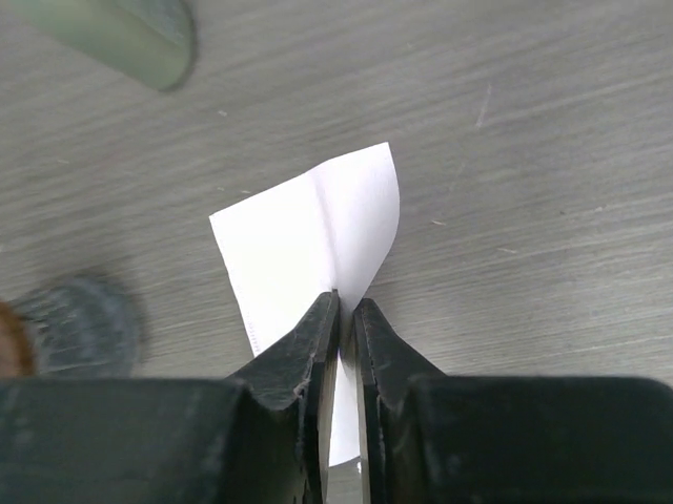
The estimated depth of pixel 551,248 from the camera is two hundred eighty-four millimetres.
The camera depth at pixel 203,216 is three hundred fifty-six millimetres.
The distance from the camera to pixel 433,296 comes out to three hundred five millimetres.
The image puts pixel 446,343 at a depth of three hundred two millimetres.
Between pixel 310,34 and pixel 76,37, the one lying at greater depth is pixel 310,34.
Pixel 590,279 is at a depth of two hundred seventy-seven millimetres.
